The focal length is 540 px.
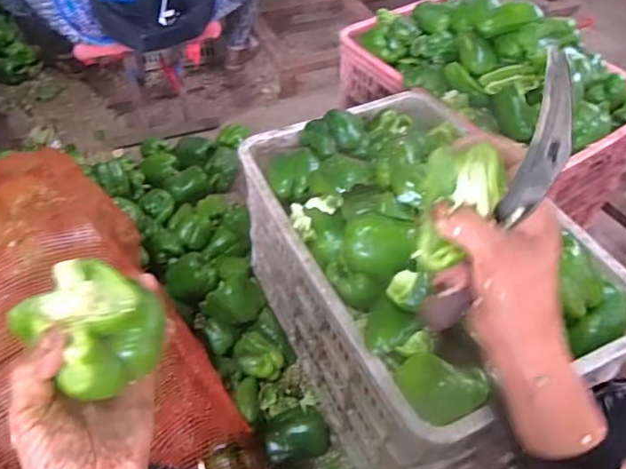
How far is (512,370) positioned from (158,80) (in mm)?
1425

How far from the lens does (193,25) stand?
1.137 m

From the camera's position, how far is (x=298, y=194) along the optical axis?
2.391 ft

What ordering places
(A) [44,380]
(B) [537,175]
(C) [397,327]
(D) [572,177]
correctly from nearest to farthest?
(A) [44,380] → (B) [537,175] → (C) [397,327] → (D) [572,177]

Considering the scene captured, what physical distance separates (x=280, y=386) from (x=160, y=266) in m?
0.325

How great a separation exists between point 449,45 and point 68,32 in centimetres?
77.6

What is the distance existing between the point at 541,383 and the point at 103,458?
27.0cm

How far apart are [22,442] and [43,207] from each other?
22.01 inches

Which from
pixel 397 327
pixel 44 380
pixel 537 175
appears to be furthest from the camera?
pixel 397 327

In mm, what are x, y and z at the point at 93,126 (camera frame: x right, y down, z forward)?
(-594, -293, 1406)

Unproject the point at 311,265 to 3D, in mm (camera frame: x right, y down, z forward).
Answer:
(-4, 35, 650)

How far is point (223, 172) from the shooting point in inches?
47.54

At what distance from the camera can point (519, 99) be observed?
32.90 inches

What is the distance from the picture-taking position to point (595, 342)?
0.644m

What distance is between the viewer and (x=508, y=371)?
1.212 feet

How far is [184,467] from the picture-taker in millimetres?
769

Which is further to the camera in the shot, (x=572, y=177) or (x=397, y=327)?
(x=572, y=177)

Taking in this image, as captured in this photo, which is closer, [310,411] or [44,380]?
[44,380]

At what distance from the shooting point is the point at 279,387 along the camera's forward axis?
3.098ft

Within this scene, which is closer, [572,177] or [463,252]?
[463,252]

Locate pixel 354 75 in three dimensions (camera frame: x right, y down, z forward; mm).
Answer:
(80, -316, 1046)

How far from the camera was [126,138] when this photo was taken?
4.595 feet

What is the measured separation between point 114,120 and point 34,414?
1.283 meters
